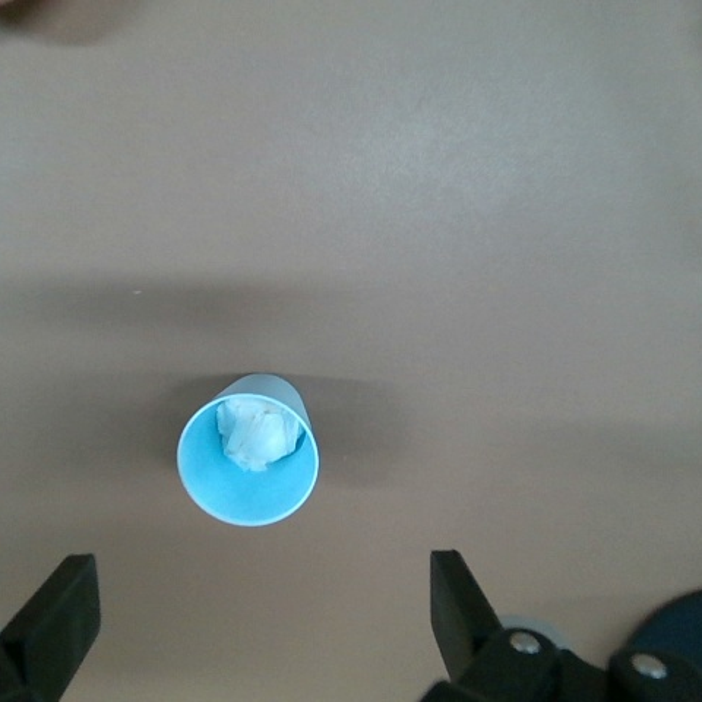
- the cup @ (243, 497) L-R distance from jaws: left by 0.023 metres
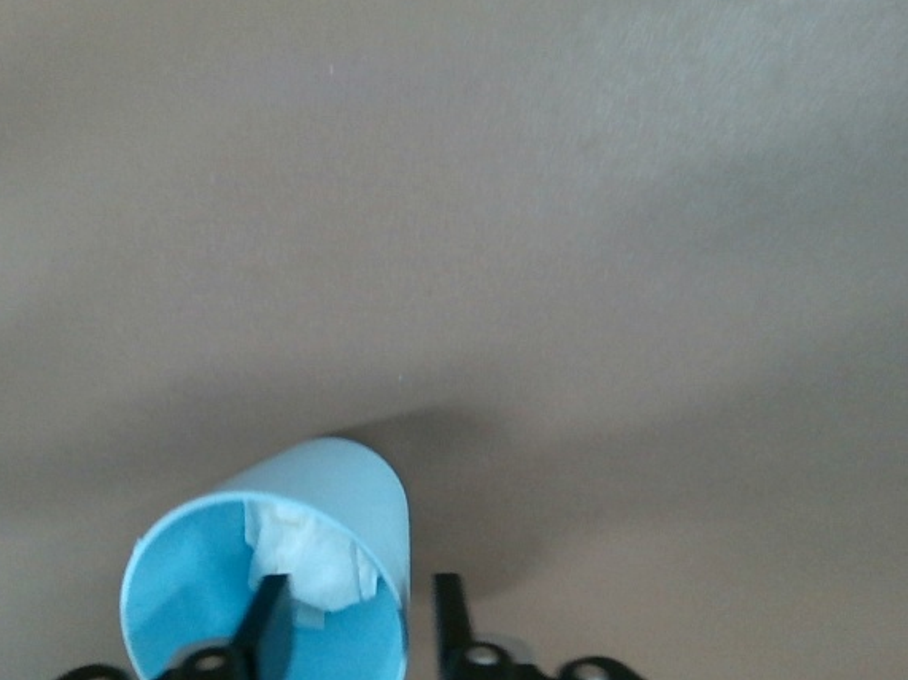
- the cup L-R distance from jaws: left by 0.050 metres
